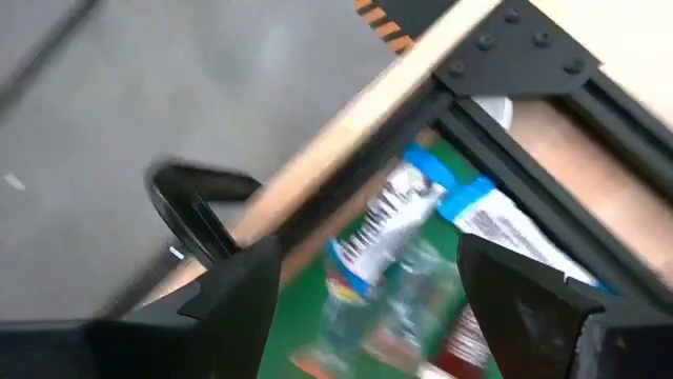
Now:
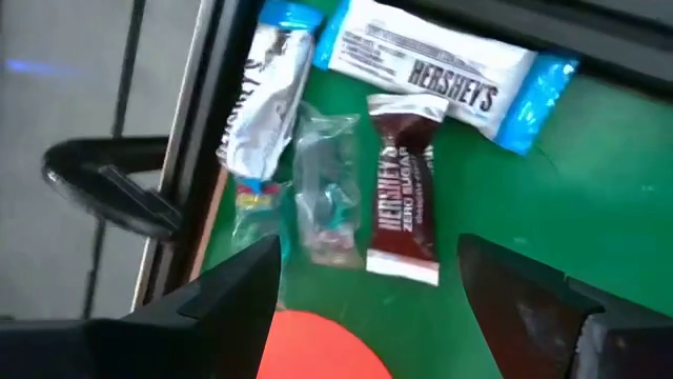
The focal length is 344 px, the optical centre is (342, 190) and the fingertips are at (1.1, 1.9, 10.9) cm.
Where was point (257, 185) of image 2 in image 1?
[361, 286]
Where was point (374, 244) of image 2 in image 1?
[436, 362]
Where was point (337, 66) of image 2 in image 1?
[461, 226]
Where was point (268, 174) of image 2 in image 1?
[374, 281]
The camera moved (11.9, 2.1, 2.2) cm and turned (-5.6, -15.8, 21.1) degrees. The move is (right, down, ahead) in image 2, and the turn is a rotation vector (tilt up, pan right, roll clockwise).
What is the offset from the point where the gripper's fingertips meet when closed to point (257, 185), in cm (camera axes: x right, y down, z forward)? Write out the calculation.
Match in image 1: (361, 286)
Lens distortion: small
Corrected for the turn = (361, 286) rotated by (5.6, 15.8, -21.1) degrees = (486, 225)
Disparity in x = 486 - 257 = 229 px
Pixels from centre = 486 - 342 = 144 px
Depth = (focal length × move right - pixels from centre × move ahead) / disparity = (344 × 11.9 - 144 × 2.2) / 229 = (4093.6 - 316.8) / 229 = 3776.8 / 229 = 16.5 cm
Right of the camera = (x - centre x) × depth / focal length = (257 - 342) × 16.5 / 344 = -4.1 cm
Down from the camera = (y - centre y) × depth / focal length = (185 - 190) × 16.5 / 344 = -0.2 cm
From the fingertips = (right, down, depth) - fingertips = (-4.1, -0.2, 16.5) - (1.1, 1.9, 10.9) = (-5.2, -2.1, 5.6) cm
Between the fingers? no
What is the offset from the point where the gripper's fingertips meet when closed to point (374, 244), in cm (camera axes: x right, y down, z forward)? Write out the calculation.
Match in image 1: (436, 362)
Lens distortion: small
Corrected for the turn = (436, 362) rotated by (5.6, 15.8, -21.1) degrees = (600, 277)
Disparity in x = 600 - 374 = 226 px
Pixels from centre = 600 - 342 = 258 px
Depth = (focal length × move right - pixels from centre × move ahead) / disparity = (344 × 11.9 - 258 × 2.2) / 226 = (4093.6 - 567.6) / 226 = 3526 / 226 = 15.6 cm
Right of the camera = (x - centre x) × depth / focal length = (374 - 342) × 15.6 / 344 = 1.5 cm
Down from the camera = (y - centre y) × depth / focal length = (244 - 190) × 15.6 / 344 = 2.4 cm
From the fingertips = (right, down, depth) - fingertips = (1.5, 2.4, 15.6) - (1.1, 1.9, 10.9) = (0.4, 0.5, 4.7) cm
Between the fingers? no
